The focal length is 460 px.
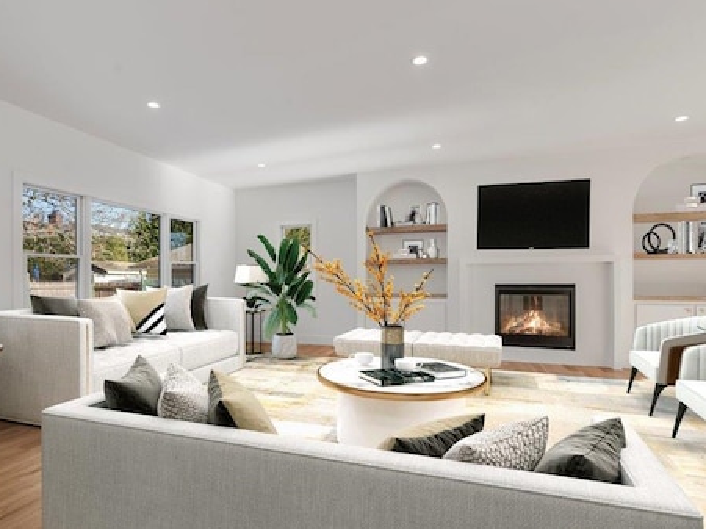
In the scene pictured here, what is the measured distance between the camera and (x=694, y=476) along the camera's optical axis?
102 inches

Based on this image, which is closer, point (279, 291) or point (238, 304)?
point (238, 304)

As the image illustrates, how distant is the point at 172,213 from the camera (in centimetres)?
567

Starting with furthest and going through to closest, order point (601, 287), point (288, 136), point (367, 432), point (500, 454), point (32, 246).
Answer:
point (601, 287) > point (288, 136) > point (32, 246) > point (367, 432) > point (500, 454)

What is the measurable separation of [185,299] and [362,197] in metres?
2.80

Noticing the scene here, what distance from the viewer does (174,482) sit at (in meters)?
1.30

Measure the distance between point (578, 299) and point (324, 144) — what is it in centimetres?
341

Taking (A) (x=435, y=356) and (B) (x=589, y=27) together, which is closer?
(B) (x=589, y=27)

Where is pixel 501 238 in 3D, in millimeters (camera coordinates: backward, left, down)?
(-5767, -1752, -303)

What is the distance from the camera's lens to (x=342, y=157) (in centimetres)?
544

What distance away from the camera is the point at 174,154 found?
200 inches

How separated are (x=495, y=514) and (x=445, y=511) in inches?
4.3

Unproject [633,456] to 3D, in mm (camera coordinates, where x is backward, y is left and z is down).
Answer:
(-1238, -704, 489)

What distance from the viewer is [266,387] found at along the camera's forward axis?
4.18 m

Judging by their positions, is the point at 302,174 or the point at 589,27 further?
the point at 302,174

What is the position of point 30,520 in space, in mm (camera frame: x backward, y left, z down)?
(-1830, 1389, 1102)

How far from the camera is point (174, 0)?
2.29m

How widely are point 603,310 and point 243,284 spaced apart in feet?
14.0

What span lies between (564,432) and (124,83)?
12.8ft

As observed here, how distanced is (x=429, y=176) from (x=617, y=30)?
3.28 m

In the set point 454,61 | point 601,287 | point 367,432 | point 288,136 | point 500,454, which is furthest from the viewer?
point 601,287

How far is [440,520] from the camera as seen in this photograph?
42.7 inches

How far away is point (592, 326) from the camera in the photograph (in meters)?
5.58
